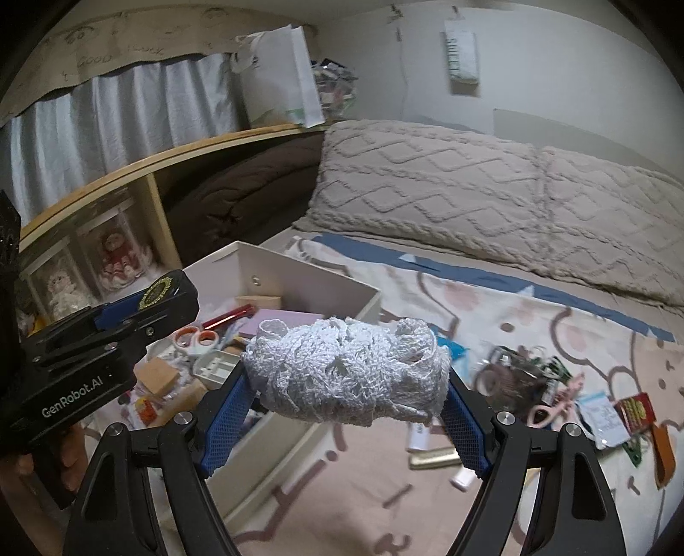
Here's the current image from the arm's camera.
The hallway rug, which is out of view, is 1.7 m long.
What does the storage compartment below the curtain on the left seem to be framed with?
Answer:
Its frame seems to be made of light-coloured wood.
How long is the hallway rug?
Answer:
1.7 m
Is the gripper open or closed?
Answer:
Partly open, closed around an object
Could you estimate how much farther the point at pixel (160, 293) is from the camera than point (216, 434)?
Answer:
The point at pixel (160, 293) is 2.6 inches farther back.
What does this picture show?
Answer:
A black gripper holds a bundle of white cord above a bed, with an open box of assorted items on the left and more small items scattered on the patterned bedding.
